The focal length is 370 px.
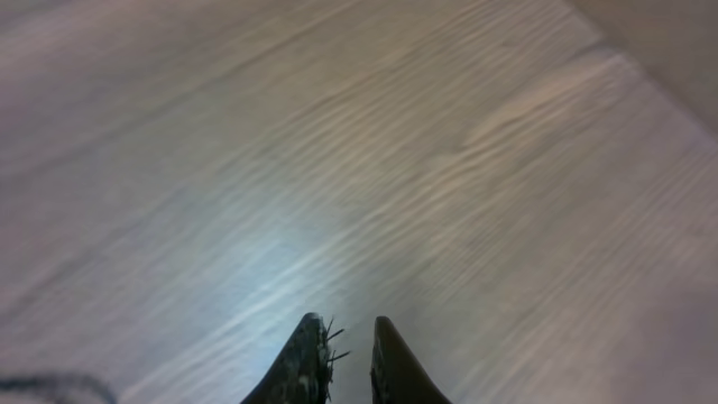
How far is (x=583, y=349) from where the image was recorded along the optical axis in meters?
0.323

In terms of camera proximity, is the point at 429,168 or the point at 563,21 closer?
the point at 429,168

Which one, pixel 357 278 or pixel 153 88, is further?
pixel 153 88

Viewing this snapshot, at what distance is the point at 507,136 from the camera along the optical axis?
1.266ft

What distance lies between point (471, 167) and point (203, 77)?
290 millimetres

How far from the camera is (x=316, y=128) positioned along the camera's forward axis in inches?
14.47

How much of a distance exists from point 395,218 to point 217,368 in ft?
0.650

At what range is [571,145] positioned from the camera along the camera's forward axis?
39.0 centimetres

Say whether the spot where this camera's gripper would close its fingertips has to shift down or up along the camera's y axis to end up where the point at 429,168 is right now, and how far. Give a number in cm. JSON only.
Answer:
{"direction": "up", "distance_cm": 6.7}

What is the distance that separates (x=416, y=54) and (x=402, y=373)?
40.1cm

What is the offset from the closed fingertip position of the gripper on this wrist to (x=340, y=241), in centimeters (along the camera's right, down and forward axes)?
(-1.4, 0.3, 23.9)

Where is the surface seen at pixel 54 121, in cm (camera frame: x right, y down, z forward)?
(-28.7, -7.5, 34.3)

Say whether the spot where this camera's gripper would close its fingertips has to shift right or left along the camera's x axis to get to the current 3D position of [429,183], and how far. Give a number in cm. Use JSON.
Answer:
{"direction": "right", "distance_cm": 7.3}

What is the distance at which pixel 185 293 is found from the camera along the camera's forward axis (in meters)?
0.307

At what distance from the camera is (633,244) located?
0.360 m

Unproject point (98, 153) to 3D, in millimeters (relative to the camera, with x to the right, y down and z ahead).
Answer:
(-241, -44, 338)

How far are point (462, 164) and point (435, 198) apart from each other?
48mm

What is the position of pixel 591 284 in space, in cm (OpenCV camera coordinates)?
(22.4, 8.0, 34.3)

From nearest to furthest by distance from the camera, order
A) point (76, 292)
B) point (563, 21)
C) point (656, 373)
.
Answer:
point (76, 292), point (656, 373), point (563, 21)

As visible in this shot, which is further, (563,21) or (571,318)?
(563,21)

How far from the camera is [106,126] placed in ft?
1.137

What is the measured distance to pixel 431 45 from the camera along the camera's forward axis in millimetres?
414

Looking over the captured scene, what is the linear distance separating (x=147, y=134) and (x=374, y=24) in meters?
0.270

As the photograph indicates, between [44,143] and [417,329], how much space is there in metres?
0.382

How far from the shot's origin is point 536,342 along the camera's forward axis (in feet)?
1.054

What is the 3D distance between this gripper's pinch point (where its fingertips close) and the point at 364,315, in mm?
230

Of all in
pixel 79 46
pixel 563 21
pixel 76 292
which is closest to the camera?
pixel 76 292
